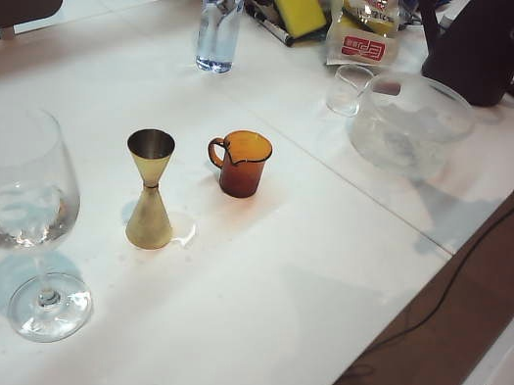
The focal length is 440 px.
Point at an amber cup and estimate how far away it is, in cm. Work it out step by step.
Position in the image: (247, 149)
Edges: (234, 132), (254, 193)
Apparent span = √((254 - 234)² + (193 - 132)²) = 64 px
Actual span ≈ 7.7 cm
Distance from the camera = focal length × actual span / apparent span = 440 × 7.7 / 64 = 52.9 cm
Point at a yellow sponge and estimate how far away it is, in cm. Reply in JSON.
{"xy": [302, 15], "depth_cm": 81.5}
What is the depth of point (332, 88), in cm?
74.4
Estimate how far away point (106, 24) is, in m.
0.79
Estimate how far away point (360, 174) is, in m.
0.61
